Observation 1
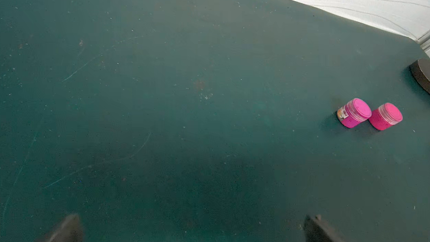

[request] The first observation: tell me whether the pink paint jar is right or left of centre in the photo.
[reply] right
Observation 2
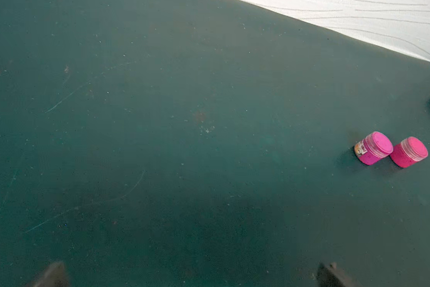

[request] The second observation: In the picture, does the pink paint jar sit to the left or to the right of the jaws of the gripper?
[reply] right
